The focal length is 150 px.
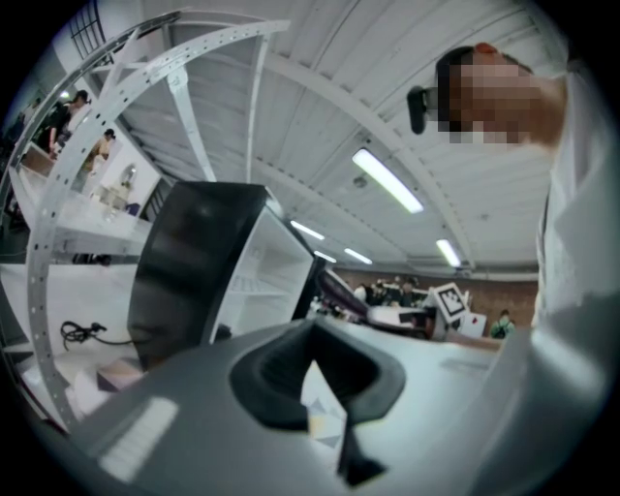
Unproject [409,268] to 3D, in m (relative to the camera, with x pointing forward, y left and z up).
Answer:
(4.520, -3.410, -0.728)

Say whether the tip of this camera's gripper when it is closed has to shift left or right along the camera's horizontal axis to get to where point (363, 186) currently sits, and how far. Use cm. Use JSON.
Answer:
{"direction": "right", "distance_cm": 68.0}

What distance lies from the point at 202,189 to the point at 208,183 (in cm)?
1.7

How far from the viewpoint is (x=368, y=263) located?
508.4cm

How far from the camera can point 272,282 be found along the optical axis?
569mm

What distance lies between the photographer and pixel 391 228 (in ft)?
10.460

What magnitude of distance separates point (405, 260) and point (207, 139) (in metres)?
5.173

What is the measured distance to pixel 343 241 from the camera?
480.8 cm

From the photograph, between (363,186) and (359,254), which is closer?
(363,186)

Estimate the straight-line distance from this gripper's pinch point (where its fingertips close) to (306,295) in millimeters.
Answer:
465

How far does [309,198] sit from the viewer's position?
3048 millimetres

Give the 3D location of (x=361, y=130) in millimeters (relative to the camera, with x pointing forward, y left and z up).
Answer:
(1397, -592, 1395)

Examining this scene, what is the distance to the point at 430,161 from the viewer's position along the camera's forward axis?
1334 mm

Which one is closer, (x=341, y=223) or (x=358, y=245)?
(x=341, y=223)

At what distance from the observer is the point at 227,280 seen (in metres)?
0.187

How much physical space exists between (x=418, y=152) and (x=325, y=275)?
2.007 m

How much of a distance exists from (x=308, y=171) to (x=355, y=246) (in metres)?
3.043

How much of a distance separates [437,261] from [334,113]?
14.237 feet

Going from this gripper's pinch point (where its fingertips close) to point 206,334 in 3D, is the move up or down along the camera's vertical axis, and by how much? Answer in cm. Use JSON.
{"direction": "down", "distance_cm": 7.3}

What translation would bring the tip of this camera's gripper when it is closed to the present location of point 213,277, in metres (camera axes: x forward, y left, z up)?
(0.067, 0.143, 0.013)

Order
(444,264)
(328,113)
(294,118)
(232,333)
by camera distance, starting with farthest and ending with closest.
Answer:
(444,264), (294,118), (328,113), (232,333)

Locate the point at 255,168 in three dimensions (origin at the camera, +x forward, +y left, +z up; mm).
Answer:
(2600, 1128, 1605)

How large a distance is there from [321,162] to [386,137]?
3.784 ft

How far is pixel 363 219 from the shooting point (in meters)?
3.335

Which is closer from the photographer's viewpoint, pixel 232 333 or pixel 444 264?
pixel 232 333

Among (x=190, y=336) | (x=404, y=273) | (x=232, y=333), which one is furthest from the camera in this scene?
(x=404, y=273)

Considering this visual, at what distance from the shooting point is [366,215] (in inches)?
123.34
